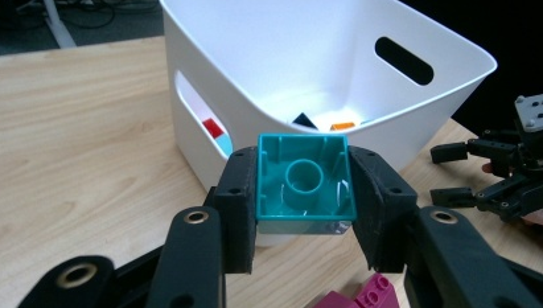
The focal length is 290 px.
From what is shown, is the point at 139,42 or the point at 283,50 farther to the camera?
the point at 139,42

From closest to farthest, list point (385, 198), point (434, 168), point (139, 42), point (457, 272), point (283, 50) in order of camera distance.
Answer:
point (457, 272)
point (385, 198)
point (283, 50)
point (434, 168)
point (139, 42)

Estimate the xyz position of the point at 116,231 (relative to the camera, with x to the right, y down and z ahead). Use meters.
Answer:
(-0.124, 0.063, 0.229)

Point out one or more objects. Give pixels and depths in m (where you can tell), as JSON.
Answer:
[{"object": "magenta bricks", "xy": [363, 300], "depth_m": 0.206}, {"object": "teal brick", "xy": [304, 183]}]

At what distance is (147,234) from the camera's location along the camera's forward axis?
23.3 centimetres

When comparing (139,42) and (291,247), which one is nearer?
(291,247)

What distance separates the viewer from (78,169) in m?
0.258

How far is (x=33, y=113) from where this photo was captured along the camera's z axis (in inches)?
11.42

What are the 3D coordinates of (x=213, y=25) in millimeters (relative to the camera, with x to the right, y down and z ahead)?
(-52, -114, 255)

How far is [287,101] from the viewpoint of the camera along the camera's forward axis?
15.02 inches

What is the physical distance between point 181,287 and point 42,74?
392mm

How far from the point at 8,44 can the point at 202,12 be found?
1.636m

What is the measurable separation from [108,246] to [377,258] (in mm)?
216

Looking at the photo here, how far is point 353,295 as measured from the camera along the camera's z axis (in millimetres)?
235

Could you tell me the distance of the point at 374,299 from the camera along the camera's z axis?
21.0 cm

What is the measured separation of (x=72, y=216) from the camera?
0.230m

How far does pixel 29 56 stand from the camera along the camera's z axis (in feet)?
1.132

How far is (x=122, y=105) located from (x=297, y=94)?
0.715 feet
